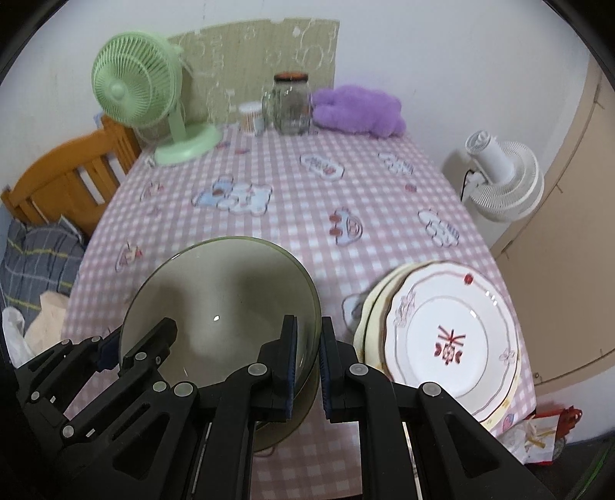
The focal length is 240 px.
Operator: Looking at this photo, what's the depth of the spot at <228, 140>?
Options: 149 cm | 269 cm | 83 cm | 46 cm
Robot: 46 cm
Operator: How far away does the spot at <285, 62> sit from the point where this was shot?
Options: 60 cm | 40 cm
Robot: 40 cm
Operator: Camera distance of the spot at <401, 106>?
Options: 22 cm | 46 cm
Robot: 46 cm
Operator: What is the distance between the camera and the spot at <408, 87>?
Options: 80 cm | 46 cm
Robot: 46 cm
